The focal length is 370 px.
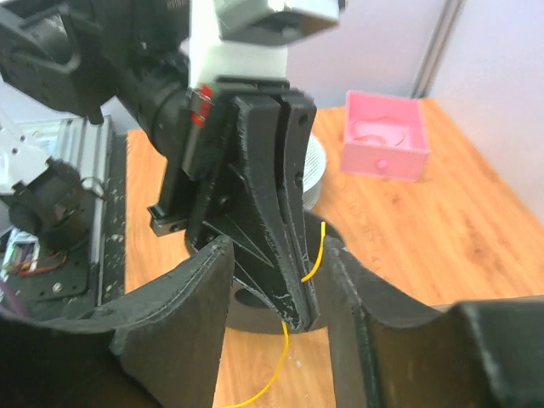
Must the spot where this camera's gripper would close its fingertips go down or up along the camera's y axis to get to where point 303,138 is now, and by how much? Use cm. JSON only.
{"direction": "up", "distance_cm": 5.2}

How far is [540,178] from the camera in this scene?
614 mm

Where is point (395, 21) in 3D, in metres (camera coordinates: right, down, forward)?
(0.260, -0.383, 0.747)

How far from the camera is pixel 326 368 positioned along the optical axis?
1.511 feet

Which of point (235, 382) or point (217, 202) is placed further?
point (235, 382)

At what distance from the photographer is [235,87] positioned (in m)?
0.166

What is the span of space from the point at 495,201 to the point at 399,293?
2.262ft

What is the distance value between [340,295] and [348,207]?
22.05 inches

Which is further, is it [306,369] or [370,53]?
[370,53]

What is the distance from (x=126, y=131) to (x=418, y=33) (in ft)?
2.194

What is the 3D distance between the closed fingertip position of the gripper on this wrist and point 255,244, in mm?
53

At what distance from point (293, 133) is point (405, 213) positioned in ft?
1.634

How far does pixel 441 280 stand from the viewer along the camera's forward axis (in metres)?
0.546

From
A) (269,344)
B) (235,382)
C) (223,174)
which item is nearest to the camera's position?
(223,174)

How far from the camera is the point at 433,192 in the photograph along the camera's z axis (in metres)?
0.665

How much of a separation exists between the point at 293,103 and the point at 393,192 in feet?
1.729

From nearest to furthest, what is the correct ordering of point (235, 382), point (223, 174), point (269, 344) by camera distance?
point (223, 174)
point (235, 382)
point (269, 344)

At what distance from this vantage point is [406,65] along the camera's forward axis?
2.741ft

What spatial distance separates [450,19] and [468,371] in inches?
35.63

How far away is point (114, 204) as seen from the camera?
2.105 ft

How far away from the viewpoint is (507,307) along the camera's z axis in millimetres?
33

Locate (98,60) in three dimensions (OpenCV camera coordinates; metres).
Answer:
(-0.111, -0.092, 0.237)

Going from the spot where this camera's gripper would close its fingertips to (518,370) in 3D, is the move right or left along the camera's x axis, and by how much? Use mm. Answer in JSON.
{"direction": "right", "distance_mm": 19}

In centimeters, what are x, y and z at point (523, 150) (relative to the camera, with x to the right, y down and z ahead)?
(46.1, -9.9, 64.1)

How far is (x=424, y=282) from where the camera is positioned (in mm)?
543

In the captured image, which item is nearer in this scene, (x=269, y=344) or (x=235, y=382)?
(x=235, y=382)

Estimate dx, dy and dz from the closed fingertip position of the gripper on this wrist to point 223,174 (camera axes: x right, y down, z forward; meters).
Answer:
(-0.026, -0.032, 0.038)
